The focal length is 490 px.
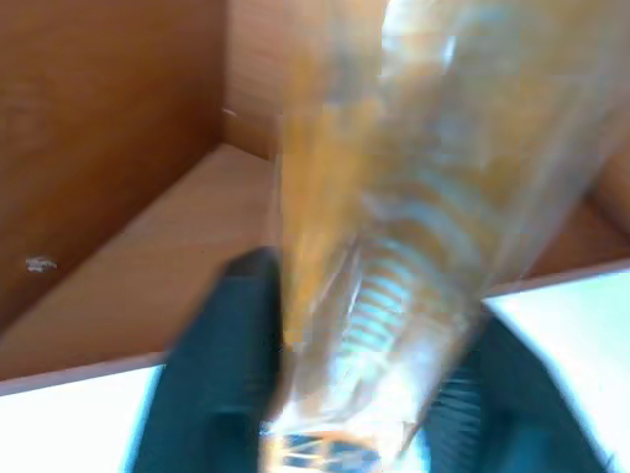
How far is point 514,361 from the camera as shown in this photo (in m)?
0.07

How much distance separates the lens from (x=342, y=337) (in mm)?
71

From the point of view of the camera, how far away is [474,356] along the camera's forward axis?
2.58 inches

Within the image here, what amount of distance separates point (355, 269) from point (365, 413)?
0.076 feet

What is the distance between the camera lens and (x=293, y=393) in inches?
2.94

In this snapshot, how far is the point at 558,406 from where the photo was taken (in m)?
0.07

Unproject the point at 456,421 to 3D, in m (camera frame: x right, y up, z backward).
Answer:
(0.018, -0.024, -0.066)

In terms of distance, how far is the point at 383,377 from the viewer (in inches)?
2.79

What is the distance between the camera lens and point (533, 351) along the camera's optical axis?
0.07m

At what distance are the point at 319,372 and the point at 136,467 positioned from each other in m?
0.03

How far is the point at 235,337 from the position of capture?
0.215ft

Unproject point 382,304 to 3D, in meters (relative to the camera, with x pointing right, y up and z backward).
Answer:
(0.009, -0.009, -0.068)

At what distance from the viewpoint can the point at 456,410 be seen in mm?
65

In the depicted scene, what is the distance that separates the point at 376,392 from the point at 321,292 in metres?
0.02

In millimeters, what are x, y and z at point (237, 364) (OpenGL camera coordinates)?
(-10, -17, -63)
